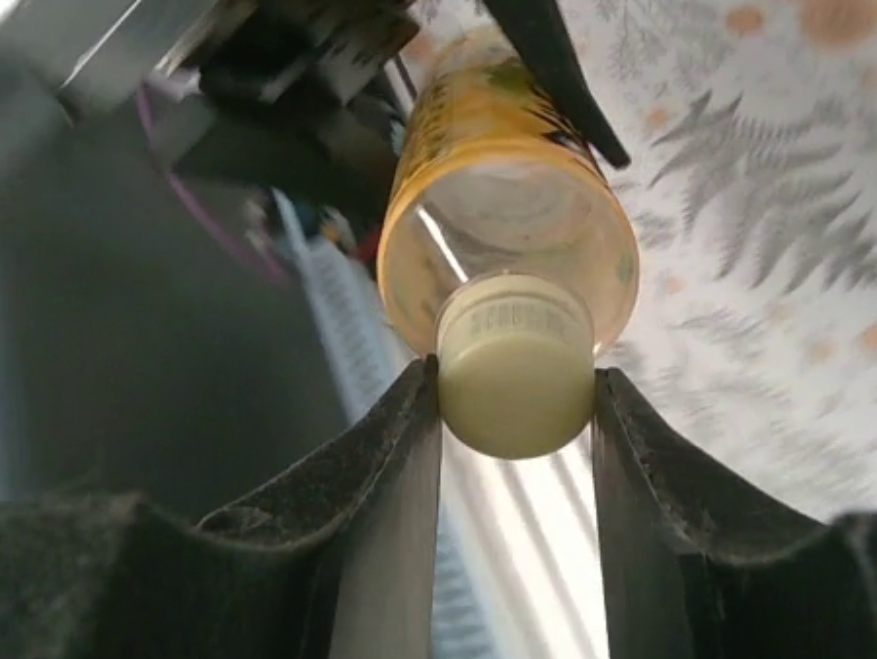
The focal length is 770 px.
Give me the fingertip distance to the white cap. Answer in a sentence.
The gap from the gripper tips to the white cap is around 16 millimetres.

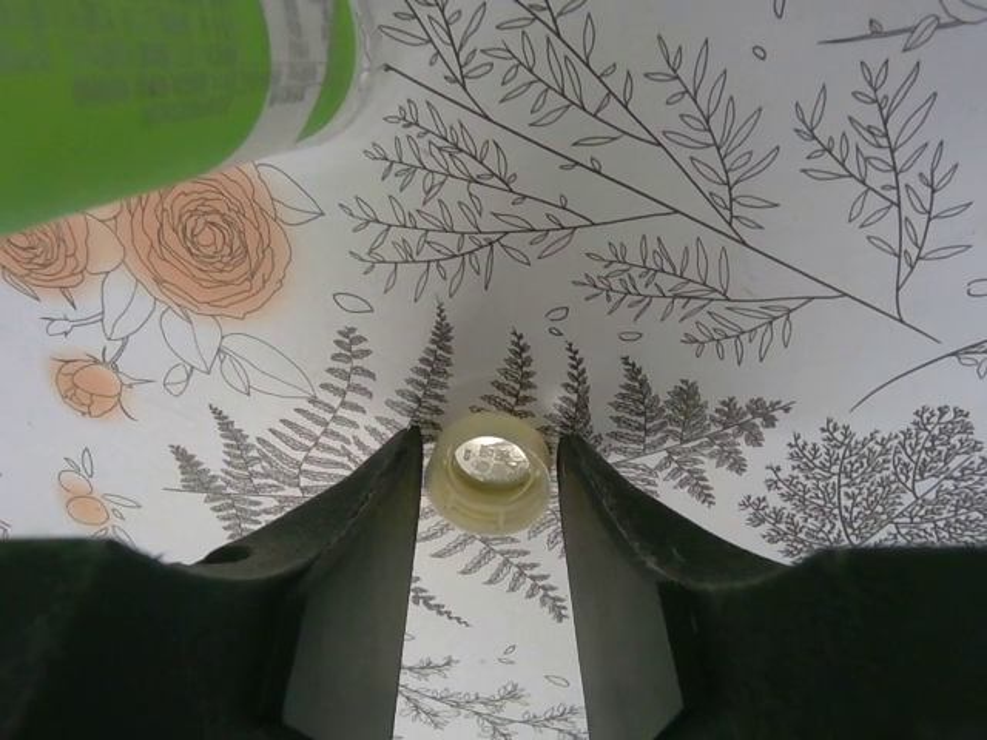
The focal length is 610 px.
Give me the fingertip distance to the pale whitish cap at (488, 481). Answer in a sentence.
The gap from the gripper tips to the pale whitish cap at (488, 481) is around 9 millimetres.

